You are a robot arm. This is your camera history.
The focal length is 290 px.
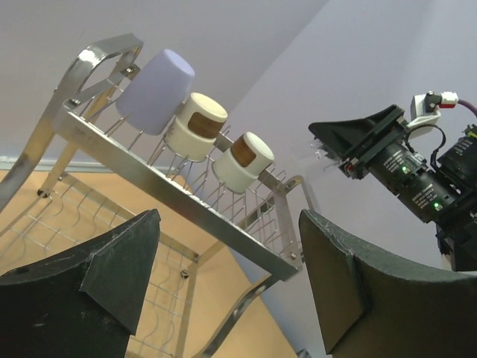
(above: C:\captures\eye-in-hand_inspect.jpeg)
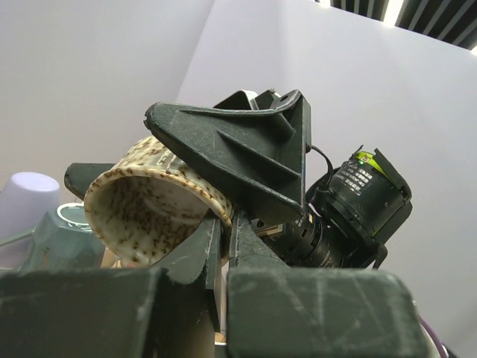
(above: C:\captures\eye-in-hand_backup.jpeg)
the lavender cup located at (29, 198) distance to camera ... 33.9 cm
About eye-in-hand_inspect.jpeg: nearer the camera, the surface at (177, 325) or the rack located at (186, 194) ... the rack located at (186, 194)
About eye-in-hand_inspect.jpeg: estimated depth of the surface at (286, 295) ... 88.6 cm
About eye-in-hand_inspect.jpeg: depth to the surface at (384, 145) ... 38.2 cm
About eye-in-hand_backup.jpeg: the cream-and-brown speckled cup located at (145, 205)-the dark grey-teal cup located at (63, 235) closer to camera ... the cream-and-brown speckled cup
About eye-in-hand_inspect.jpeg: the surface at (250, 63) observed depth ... 85.9 cm
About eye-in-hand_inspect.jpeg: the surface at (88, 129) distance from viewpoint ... 29.7 cm
